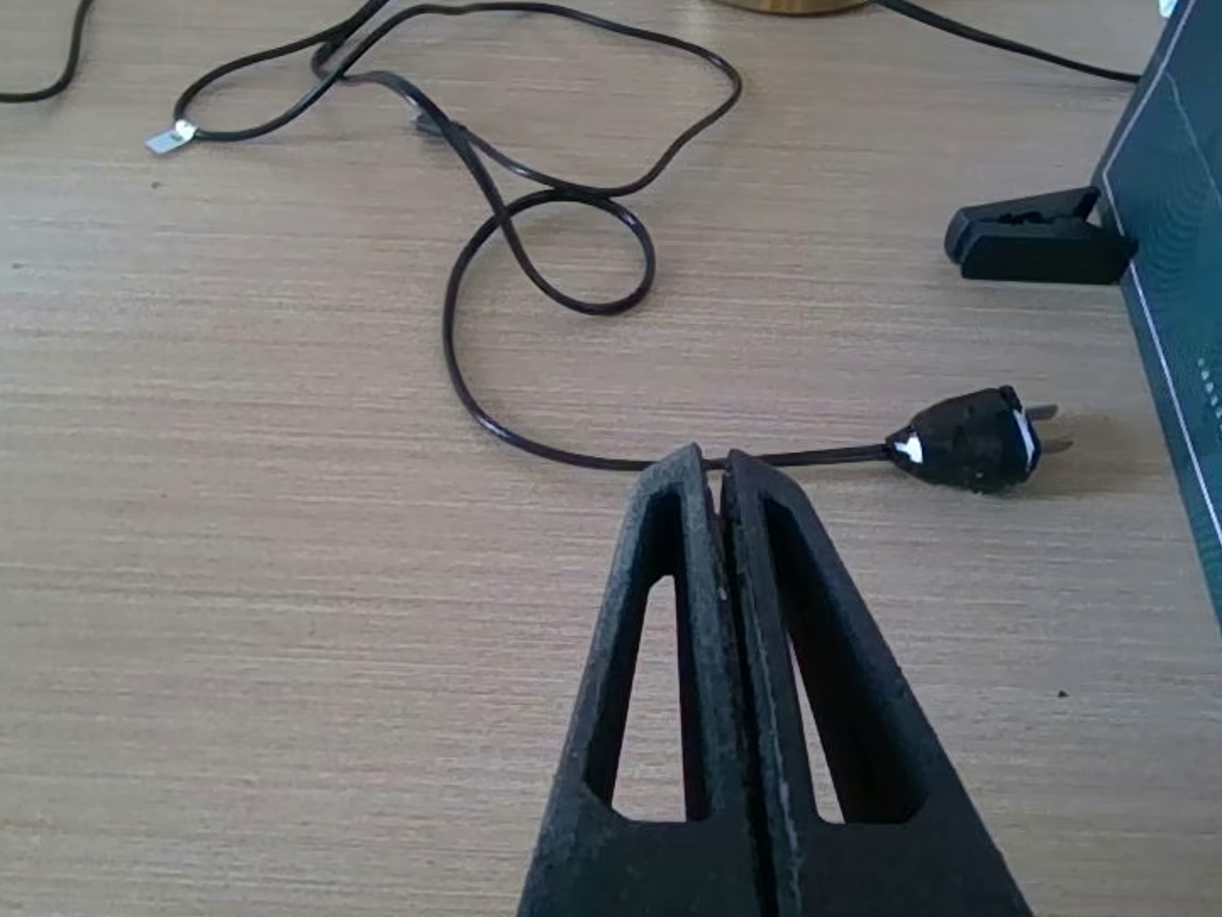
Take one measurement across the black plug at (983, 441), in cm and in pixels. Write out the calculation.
Physical size ≈ 4.7 cm
Edges: (901, 469), (1034, 424)
Size in pixels = √((1034 − 901)² + (469 − 424)²) = 140 px
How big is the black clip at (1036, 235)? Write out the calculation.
Physical size ≈ 7.2 cm
Edges: (946, 235), (1127, 235)
Size in pixels = 1127 − 946 = 181 px
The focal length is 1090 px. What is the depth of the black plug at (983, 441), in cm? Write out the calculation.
Depth = focal length × physical size / size in pixels = 1090 × 4.7 / 140 = 36.6 cm
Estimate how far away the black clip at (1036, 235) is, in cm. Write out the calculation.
Depth = focal length × physical size / size in pixels = 1090 × 7.2 / 181 = 43.4 cm
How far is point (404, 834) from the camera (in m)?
0.295
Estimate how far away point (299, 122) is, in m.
0.456
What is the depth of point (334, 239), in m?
0.420
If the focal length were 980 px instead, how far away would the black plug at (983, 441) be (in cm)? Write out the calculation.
Depth = focal length × physical size / size in pixels = 980 × 4.7 / 140 = 32.9 cm
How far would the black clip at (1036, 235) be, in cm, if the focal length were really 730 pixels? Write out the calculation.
Depth = focal length × physical size / size in pixels = 730 × 7.2 / 181 = 29.0 cm
